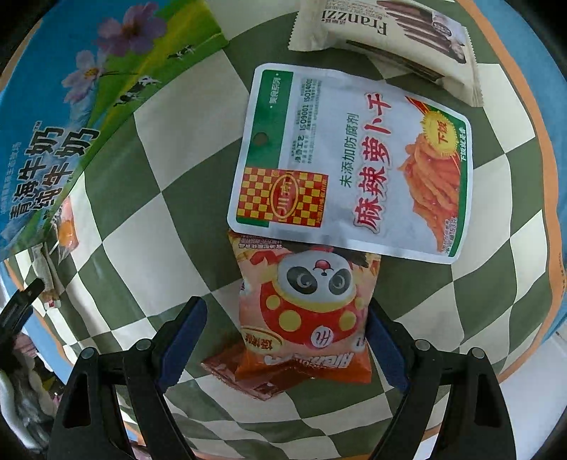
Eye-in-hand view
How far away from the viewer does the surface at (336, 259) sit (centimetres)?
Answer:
Maybe 11.6 centimetres.
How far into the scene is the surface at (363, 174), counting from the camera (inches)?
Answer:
The depth is 4.8 inches.
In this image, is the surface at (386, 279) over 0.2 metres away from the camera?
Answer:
no
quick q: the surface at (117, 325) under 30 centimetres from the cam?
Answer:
yes
